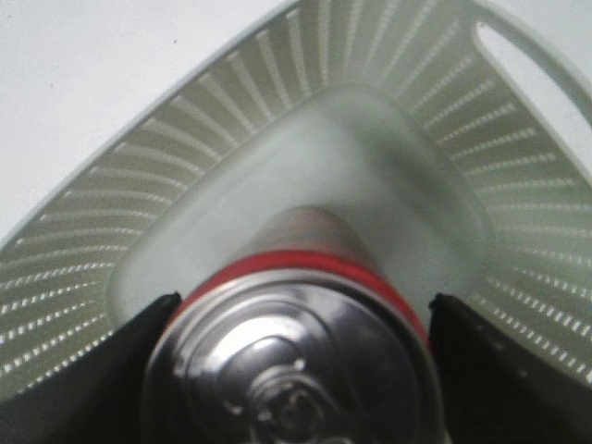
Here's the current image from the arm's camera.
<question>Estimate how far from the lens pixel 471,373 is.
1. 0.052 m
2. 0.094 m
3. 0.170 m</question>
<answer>2</answer>
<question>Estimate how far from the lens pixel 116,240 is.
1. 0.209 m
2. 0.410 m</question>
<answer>1</answer>
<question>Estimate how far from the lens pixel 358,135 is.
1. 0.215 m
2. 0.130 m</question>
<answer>1</answer>
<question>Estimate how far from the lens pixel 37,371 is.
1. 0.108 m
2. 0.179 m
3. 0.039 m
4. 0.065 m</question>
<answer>2</answer>
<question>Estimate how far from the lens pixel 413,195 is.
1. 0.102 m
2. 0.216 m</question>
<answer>2</answer>
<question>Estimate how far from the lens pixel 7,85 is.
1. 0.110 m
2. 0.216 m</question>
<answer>2</answer>
